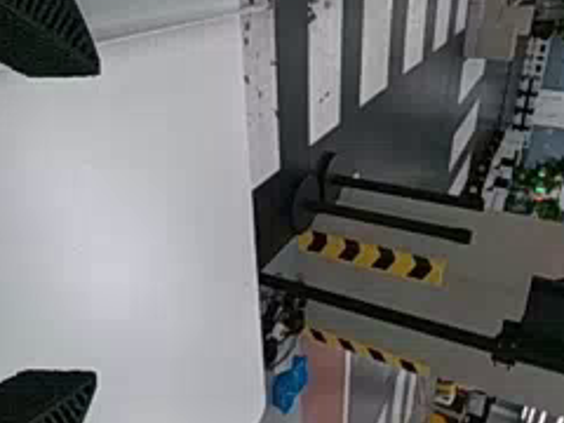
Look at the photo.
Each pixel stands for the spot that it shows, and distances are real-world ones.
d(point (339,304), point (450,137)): 516cm.
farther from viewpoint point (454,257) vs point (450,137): Point (450,137).
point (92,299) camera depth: 50cm.
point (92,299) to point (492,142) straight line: 1145cm.
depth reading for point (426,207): 324cm.
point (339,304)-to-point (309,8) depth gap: 54cm.
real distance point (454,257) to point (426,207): 63cm.
